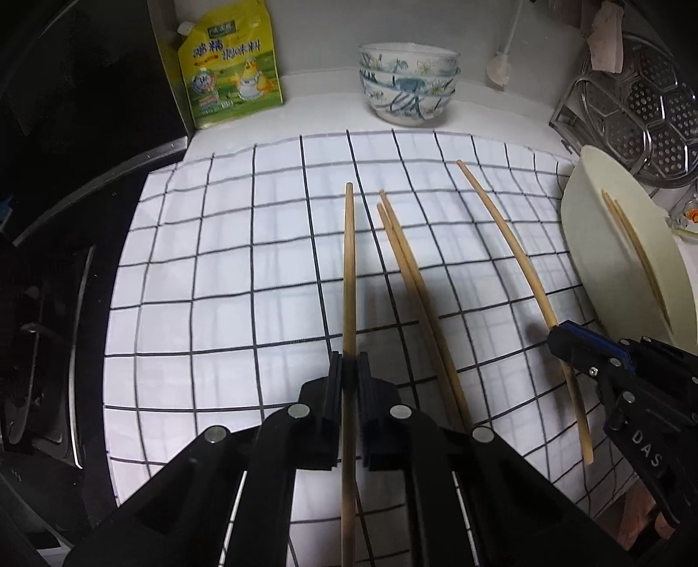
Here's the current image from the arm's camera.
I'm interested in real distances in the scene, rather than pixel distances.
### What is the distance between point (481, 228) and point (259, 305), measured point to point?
roughly 19.1 cm

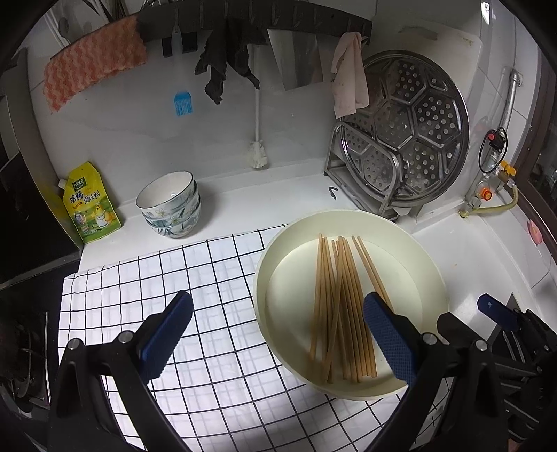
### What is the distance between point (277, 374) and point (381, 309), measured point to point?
roughly 22.2 cm

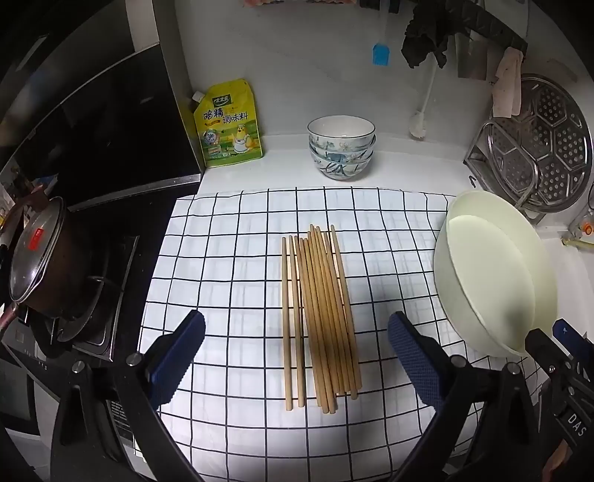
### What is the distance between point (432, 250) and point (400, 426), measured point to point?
roughly 27.0 cm

